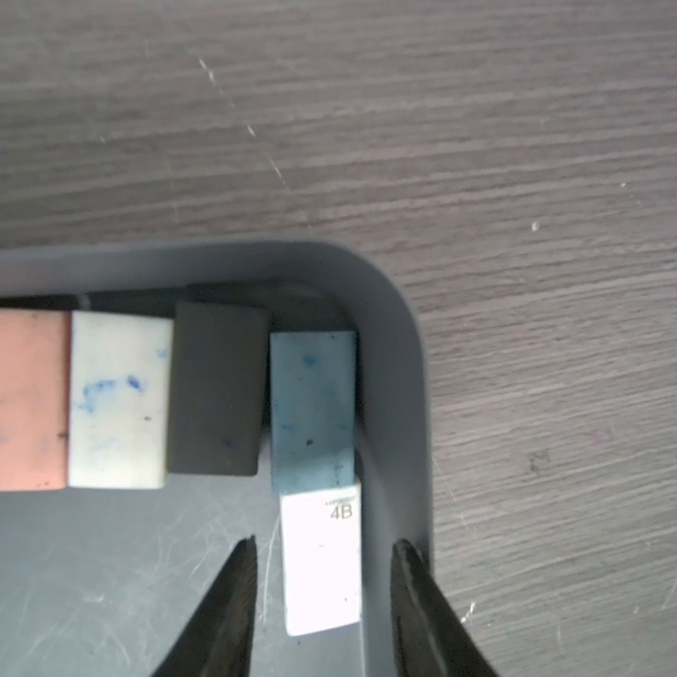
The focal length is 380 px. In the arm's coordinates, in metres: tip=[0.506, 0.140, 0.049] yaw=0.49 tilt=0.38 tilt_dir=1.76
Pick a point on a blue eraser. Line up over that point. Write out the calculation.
Blue eraser: pixel (312, 404)
Where the gripper would land: (330, 515)
Error right in the picture: about -0.005 m
Error up in the picture: about 0.032 m
Picture right, in the arm's axes = (cos(yaw), sin(yaw)) = (cos(0.49), sin(0.49)) = (0.882, 0.471)
Picture up, in the arm's axes = (-sin(yaw), cos(yaw)) = (-0.471, 0.882)
Move = error right * picture right + error up * picture up = -0.005 * (0.882, 0.471) + 0.032 * (-0.471, 0.882) = (-0.019, 0.026) m
New position = tip + move = (0.506, 0.140) + (-0.019, 0.026) = (0.487, 0.166) m
Length of the move = sqrt((-0.019)^2 + 0.026^2) = 0.032 m
Lined up already (within 0.02 m)? 0.032 >= 0.02, so no
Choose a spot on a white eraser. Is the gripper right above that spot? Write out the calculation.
White eraser: pixel (321, 563)
Where the gripper would land: (330, 515)
Error right in the picture: about -0.003 m
Error up in the picture: about -0.014 m
Picture right, in the arm's axes = (cos(yaw), sin(yaw)) = (cos(0.49), sin(0.49)) = (0.882, 0.471)
Picture up, in the arm's axes = (-sin(yaw), cos(yaw)) = (-0.471, 0.882)
Move = error right * picture right + error up * picture up = -0.003 * (0.882, 0.471) + (-0.014) * (-0.471, 0.882) = (0.004, -0.014) m
New position = tip + move = (0.506, 0.140) + (0.004, -0.014) = (0.510, 0.126) m
Length of the move = sqrt(0.004^2 + (-0.014)^2) = 0.015 m
Lined up (within 0.02 m)? 0.015 < 0.02, so yes
